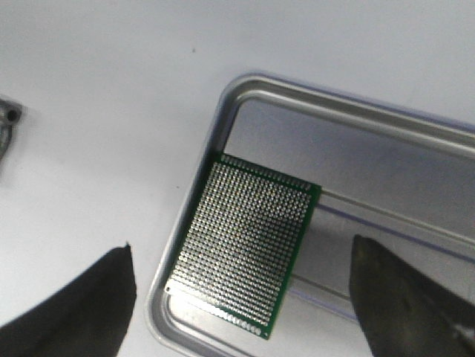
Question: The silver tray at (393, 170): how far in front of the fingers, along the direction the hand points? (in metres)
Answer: 0.075

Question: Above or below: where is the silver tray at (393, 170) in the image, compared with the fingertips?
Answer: above

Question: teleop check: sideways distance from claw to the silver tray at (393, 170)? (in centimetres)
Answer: right: 7.6

